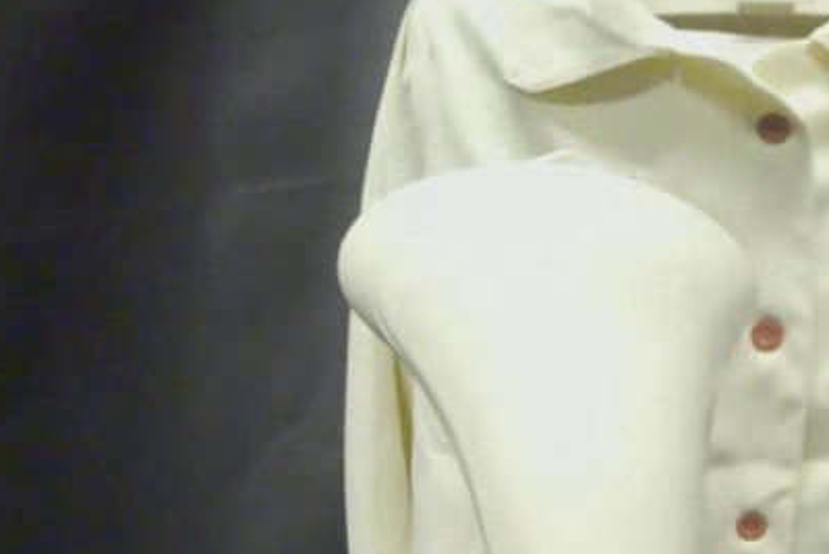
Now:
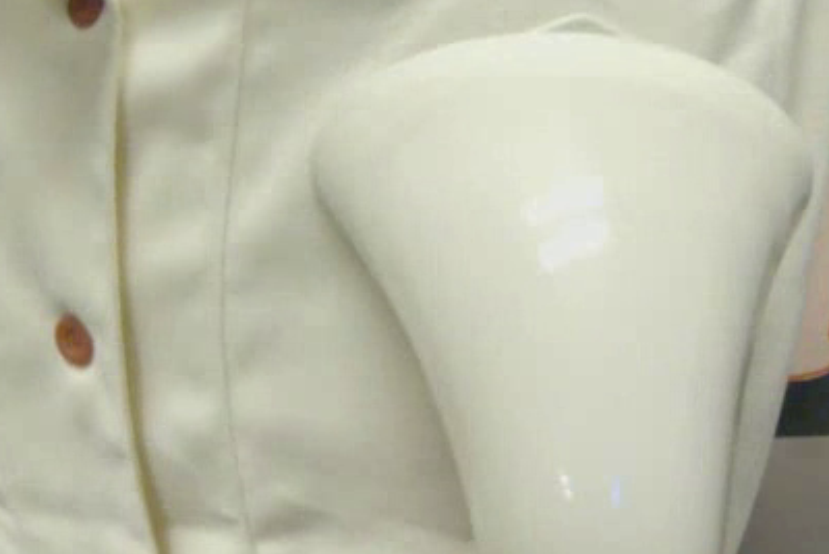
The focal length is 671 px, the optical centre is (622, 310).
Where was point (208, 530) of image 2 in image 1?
out of view
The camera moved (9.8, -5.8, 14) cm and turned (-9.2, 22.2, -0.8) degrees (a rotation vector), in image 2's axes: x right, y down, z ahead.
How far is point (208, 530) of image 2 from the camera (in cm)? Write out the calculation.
Match in image 1: out of view, so can't triangulate
Estimated depth ≈ 15.4 cm
